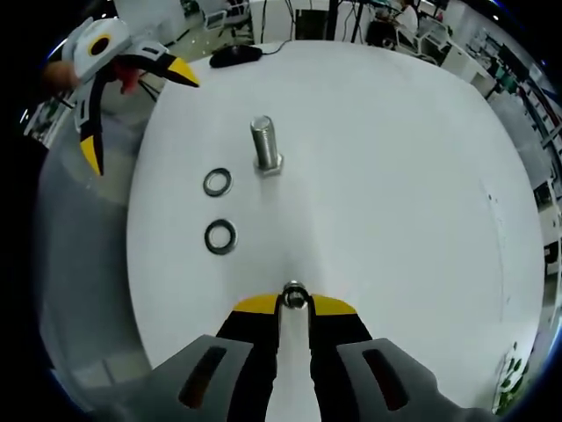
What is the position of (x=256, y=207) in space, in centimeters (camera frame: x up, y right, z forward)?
(0.8, -3.1, 18.5)

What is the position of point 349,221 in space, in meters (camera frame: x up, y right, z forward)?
(-0.006, 0.061, 0.179)

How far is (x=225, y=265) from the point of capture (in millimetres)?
169

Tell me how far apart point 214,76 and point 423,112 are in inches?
15.77

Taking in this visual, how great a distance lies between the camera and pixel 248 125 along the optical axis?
0.219m

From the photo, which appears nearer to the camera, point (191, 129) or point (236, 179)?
point (236, 179)

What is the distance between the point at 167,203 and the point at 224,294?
4.96 inches

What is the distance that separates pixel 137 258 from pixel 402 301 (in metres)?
0.309

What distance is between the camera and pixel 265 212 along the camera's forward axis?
0.184m

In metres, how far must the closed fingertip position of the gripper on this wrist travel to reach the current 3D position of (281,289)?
0.038

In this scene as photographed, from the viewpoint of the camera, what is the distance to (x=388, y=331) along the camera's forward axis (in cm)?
14.4

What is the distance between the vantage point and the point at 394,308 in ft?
0.496

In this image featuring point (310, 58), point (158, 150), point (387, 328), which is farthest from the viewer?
point (310, 58)

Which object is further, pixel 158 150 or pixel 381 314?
pixel 158 150

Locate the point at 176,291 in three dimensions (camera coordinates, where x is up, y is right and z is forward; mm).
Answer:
(-81, -118, 161)

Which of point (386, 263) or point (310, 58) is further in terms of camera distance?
point (310, 58)

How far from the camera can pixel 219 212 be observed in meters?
0.185

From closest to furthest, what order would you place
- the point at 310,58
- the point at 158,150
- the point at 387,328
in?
the point at 387,328, the point at 158,150, the point at 310,58

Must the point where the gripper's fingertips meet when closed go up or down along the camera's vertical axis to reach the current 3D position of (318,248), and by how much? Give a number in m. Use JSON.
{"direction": "up", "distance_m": 0.030}

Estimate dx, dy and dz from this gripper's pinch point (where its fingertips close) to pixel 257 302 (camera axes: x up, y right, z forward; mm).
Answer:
(14, -21, -32)

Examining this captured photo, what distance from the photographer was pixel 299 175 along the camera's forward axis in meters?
0.195

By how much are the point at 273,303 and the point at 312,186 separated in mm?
128

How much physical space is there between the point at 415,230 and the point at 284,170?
164 millimetres

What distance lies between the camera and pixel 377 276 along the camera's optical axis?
0.162 meters

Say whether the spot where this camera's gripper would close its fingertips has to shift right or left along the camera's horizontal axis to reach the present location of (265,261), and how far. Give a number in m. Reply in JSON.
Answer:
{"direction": "left", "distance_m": 0.025}

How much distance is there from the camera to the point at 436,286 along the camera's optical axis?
15.4 cm

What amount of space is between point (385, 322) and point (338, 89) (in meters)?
0.324
